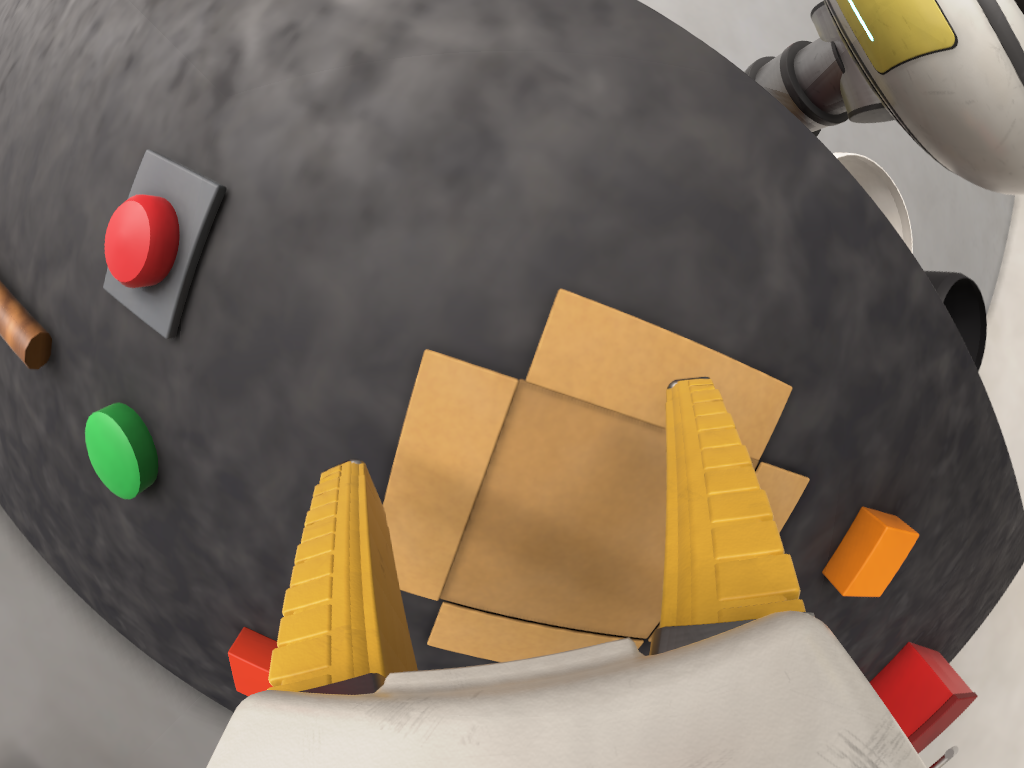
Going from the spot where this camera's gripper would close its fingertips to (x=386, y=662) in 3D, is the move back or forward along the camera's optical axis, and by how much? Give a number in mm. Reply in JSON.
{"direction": "back", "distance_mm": 102}

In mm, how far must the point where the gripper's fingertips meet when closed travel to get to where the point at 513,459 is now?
63

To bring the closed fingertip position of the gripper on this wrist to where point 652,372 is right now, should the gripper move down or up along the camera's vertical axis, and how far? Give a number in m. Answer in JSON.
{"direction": "up", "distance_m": 0.033}

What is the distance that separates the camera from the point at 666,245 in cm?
20.0

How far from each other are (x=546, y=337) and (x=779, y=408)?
0.148 meters

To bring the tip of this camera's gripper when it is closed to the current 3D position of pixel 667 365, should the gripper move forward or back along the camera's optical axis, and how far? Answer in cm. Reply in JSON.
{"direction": "forward", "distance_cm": 4.5}

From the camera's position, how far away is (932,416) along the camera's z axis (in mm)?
229

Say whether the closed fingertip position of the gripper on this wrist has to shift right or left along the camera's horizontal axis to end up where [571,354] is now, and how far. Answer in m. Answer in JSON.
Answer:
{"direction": "right", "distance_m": 0.027}

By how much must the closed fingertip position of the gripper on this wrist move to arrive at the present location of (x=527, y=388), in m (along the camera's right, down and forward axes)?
(0.005, -0.025, 0.051)

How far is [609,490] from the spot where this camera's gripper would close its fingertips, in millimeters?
92

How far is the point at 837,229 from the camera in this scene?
195 millimetres

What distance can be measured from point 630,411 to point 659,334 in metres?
0.043

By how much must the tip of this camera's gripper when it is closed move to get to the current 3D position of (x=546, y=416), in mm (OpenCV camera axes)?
(15, -10, 55)

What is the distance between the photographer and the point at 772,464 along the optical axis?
0.235 metres

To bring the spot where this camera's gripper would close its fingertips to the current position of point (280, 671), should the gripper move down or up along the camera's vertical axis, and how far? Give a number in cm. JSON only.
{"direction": "down", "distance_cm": 2.6}

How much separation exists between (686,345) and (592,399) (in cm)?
5.8

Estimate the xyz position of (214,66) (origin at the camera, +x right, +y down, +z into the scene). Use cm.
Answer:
(-18.5, -19.7, 16.4)

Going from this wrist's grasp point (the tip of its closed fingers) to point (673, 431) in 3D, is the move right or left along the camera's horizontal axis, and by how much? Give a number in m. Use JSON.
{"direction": "right", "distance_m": 0.046}

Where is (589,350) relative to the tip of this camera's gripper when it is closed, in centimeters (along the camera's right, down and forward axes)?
(3.6, -4.4, 4.3)

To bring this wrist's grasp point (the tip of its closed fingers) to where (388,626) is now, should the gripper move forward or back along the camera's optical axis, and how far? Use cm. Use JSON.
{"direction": "back", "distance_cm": 8.6}
